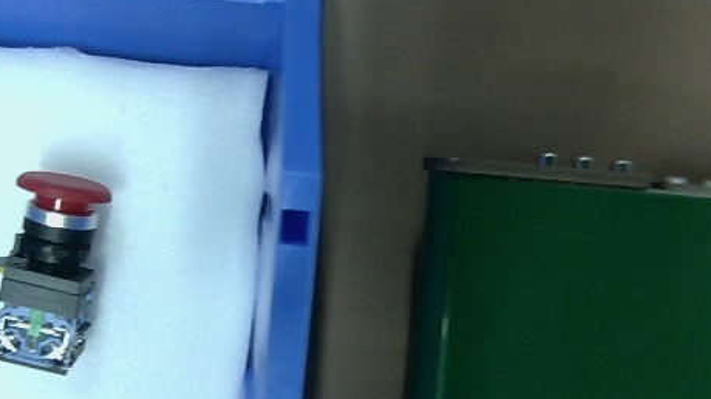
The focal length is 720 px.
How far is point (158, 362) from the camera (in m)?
0.33
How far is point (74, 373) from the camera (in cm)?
32.8
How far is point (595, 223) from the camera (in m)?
0.32
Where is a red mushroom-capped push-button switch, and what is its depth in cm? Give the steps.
Location: (67, 194)
Opposite edges: (19, 185), (109, 202)
Apparent span = sqrt((109 - 19)^2 + (202 - 185)^2) = 92 px
Real span ≈ 3.7 cm
Depth = focal length * real span / apparent span = 720 * 3.7 / 92 = 29.0 cm
